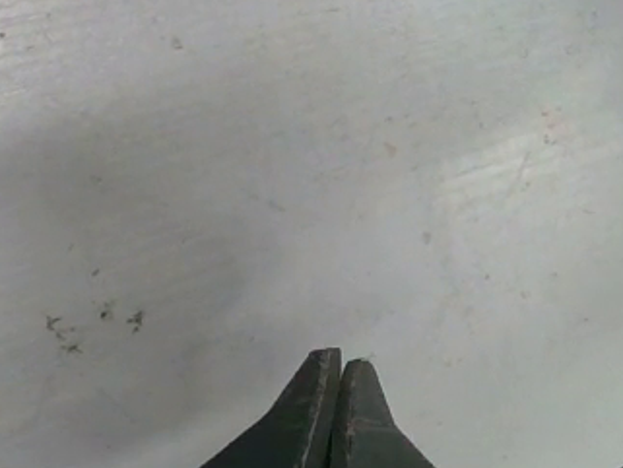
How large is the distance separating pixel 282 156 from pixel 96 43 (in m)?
0.050

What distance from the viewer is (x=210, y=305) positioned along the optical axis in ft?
0.629

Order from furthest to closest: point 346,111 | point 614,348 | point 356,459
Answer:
point 614,348
point 346,111
point 356,459

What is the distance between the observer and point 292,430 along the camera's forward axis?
0.101 meters

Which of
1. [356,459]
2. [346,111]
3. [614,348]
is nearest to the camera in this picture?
[356,459]

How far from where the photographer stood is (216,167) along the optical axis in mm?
188

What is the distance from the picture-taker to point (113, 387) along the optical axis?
185 mm

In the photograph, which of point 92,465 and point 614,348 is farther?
point 614,348

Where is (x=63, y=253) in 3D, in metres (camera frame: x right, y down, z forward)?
(-0.056, 0.005, 0.177)

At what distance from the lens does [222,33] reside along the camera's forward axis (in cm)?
18.5

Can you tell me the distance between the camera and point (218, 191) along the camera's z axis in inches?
7.45

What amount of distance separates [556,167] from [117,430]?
0.144 m

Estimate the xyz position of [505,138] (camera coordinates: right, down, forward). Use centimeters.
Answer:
(5.6, -2.7, 21.9)

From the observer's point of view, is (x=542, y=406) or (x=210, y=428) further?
(x=542, y=406)

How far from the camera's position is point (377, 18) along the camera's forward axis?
0.654 feet

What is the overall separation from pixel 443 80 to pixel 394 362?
0.260ft

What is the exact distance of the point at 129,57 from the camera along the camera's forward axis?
0.178 metres

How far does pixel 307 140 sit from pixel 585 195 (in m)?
0.094

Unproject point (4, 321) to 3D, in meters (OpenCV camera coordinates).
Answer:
(-0.068, 0.020, 0.174)

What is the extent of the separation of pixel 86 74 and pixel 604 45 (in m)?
0.150

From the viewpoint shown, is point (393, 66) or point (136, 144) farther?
point (393, 66)

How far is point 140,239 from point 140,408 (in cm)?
4.2

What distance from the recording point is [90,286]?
0.180 metres
